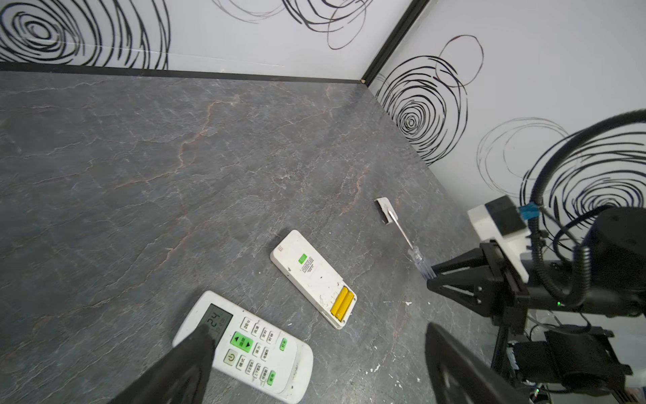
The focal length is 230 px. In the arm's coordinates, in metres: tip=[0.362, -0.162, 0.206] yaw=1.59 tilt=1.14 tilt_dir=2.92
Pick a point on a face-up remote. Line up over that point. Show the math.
Face-up remote: pixel (263, 357)
Going straight down, the gripper lands at: (233, 360)
Error right in the image: about 0.031 m
Error up in the image: about 0.003 m
Image right, in the arm's axes = (cos(yaw), sin(yaw)) = (cos(1.59), sin(1.59)) = (-0.019, 1.000)
Image up, in the arm's axes = (-sin(yaw), cos(yaw)) = (-1.000, -0.019)
Move = error right * image right + error up * image up = 0.031 * (-0.019, 1.000) + 0.003 * (-1.000, -0.019) = (-0.004, 0.031) m
New position = tip + move = (0.362, -0.162) + (-0.004, 0.031) = (0.358, -0.131) m
Distance to move = sqrt((-0.004)^2 + 0.031^2) = 0.031 m
Lined up before the move (within 0.02 m)? 0.031 >= 0.02, so no
